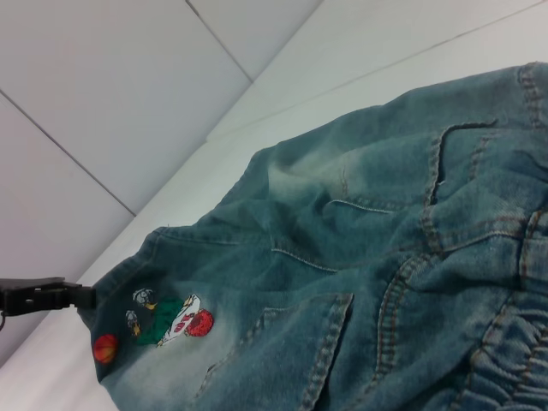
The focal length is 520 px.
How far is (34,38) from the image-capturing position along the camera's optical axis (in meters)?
0.875

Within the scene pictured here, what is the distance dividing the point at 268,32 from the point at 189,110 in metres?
0.275

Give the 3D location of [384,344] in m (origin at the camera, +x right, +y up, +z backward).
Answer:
(0.051, -0.066, -0.249)

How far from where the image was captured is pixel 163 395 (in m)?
0.388

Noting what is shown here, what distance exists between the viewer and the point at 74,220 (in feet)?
2.951

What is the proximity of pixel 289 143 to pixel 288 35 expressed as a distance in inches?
25.48

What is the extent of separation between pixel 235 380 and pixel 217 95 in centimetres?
84.2

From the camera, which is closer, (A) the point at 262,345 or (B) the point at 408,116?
(A) the point at 262,345

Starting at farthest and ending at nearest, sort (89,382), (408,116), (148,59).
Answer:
(148,59), (89,382), (408,116)

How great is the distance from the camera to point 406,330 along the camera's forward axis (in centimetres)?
24.7

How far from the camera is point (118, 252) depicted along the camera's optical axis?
32.81 inches

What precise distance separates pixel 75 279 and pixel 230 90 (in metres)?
0.486

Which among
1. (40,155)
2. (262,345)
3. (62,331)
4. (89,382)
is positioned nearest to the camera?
(262,345)

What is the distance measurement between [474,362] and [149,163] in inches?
33.19

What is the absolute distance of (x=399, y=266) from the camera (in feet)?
0.899

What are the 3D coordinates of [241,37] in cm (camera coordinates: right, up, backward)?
(-8.1, 36.2, -111.1)

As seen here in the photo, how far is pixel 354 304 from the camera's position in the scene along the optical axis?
27.7 cm

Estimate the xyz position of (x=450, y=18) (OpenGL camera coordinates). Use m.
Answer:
(0.199, 0.219, -0.608)

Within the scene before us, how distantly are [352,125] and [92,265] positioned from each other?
59.4 cm

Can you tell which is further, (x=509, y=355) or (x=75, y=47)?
(x=75, y=47)

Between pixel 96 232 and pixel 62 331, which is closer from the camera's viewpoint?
pixel 62 331

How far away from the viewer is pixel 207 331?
41.5 cm

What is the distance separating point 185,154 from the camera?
40.29 inches
